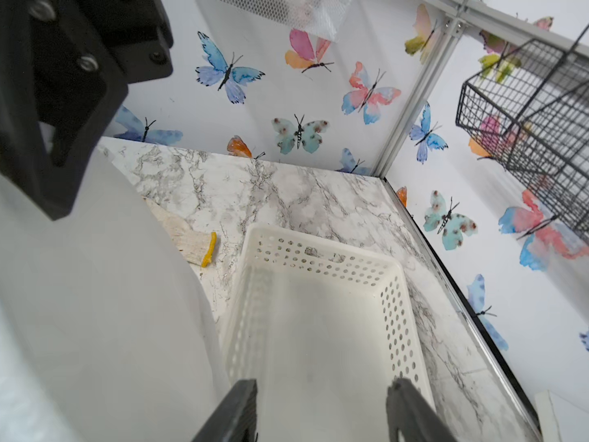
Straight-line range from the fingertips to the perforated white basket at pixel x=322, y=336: 0.322 metres.
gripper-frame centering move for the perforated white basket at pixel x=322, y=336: 0.009 metres right, then 0.211 metres down.
